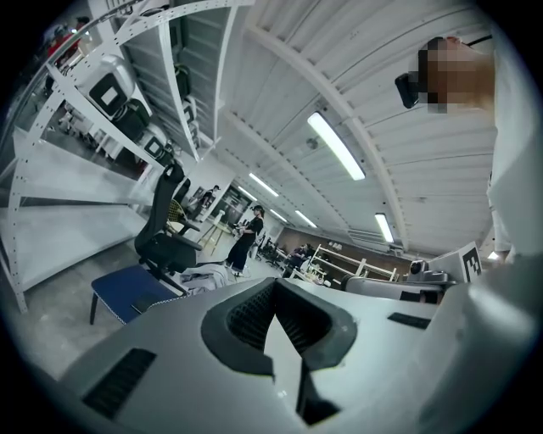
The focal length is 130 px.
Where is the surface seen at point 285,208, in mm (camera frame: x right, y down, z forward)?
(468, -253, 4909)

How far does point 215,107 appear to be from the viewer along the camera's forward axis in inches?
41.58

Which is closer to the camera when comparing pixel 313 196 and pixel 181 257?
pixel 181 257

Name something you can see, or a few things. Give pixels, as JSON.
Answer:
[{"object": "blue seat", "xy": [128, 293]}]

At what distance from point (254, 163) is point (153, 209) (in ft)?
12.340

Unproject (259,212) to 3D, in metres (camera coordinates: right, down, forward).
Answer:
(-0.295, -0.066, 2.654)

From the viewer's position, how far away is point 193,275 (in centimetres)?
37.6

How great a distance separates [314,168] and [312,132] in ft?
3.037

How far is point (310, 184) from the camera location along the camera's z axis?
11.045ft

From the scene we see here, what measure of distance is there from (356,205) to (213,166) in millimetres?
5193

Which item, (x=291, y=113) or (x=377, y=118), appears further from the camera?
(x=291, y=113)

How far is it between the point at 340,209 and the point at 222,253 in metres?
3.611

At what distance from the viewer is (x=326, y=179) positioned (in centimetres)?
284.6

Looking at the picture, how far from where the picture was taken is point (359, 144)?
5.197ft

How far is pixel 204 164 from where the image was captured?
460.2cm

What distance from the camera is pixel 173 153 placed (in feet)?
4.078

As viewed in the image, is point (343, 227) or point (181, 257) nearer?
point (181, 257)

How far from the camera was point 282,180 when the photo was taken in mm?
3996
